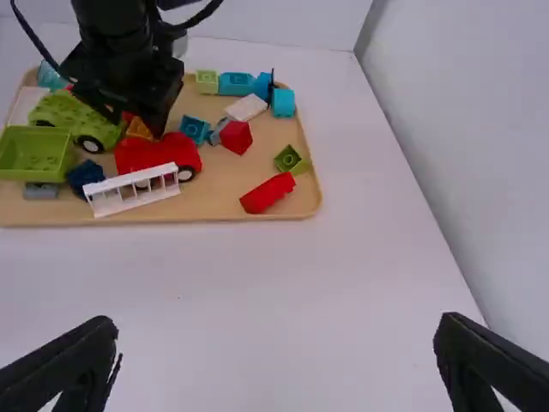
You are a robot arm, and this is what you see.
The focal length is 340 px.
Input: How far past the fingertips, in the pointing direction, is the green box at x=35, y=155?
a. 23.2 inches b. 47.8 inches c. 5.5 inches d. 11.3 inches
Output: d.
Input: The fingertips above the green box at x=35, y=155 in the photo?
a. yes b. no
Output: b.
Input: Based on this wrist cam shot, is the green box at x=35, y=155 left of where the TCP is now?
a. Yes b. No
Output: a.
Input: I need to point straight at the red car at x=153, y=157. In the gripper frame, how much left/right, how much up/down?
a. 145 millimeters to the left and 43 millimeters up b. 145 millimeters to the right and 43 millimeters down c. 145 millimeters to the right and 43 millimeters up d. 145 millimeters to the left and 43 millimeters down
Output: d.
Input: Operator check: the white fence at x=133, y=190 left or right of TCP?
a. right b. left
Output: b.
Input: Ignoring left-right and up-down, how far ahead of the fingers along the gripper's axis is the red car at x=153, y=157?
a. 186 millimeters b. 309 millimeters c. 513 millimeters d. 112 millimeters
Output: b.
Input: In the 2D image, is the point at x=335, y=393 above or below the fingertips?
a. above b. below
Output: b.
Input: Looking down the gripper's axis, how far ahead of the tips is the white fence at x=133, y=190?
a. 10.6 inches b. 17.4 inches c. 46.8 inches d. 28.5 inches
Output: a.
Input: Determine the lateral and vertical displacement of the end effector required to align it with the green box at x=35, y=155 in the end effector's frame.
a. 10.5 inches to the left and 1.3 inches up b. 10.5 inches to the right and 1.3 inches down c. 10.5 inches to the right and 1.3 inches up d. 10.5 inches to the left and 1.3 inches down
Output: d.
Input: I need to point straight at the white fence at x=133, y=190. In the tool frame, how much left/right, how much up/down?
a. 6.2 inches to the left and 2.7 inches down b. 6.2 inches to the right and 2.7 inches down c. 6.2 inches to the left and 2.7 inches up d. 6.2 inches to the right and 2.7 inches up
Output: a.
